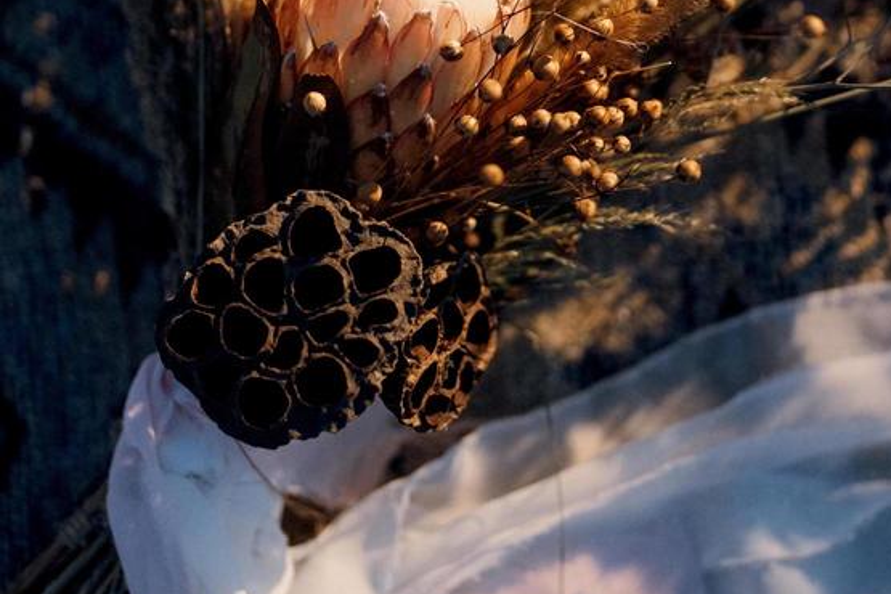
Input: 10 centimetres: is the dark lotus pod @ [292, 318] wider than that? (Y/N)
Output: N.
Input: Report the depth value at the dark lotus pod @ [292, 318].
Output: The range from the camera to the dark lotus pod @ [292, 318] is 54.5 centimetres.
